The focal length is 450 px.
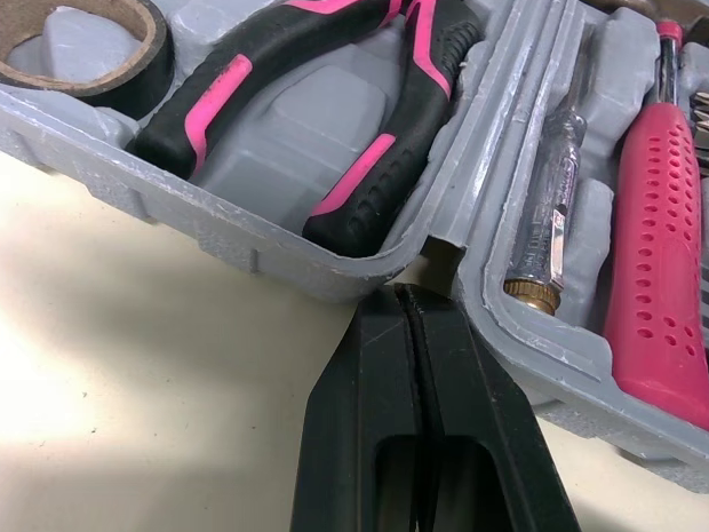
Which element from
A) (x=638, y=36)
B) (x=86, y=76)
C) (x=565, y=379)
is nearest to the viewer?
(x=565, y=379)

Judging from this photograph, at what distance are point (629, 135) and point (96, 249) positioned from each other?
145 mm

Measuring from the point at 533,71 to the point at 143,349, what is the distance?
0.12 metres

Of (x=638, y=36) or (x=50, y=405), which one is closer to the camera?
(x=50, y=405)

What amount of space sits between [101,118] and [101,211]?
0.083 feet

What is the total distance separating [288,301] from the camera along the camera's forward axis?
0.10 metres

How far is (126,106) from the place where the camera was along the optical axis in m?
0.09

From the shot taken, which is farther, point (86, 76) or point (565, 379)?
point (86, 76)

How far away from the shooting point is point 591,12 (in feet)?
0.49

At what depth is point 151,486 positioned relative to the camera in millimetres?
82

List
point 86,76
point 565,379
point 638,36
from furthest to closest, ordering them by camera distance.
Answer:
1. point 638,36
2. point 86,76
3. point 565,379

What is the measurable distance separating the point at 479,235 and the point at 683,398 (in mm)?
46

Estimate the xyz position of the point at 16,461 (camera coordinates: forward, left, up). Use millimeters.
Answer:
(80, 60, -35)

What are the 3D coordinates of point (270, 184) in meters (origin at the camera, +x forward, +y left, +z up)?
(0.105, 0.020, 0.019)

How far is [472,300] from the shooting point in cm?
7.9

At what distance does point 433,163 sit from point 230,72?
4.6 cm

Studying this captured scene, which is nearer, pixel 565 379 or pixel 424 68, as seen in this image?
pixel 565 379

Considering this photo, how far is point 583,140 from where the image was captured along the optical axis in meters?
0.13

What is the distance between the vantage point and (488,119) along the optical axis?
10.1 centimetres

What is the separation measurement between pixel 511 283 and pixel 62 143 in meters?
0.09

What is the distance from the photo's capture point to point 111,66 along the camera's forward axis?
0.329 ft

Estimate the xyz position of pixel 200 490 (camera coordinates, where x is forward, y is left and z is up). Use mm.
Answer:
(83, 29, -42)

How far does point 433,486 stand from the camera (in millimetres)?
59
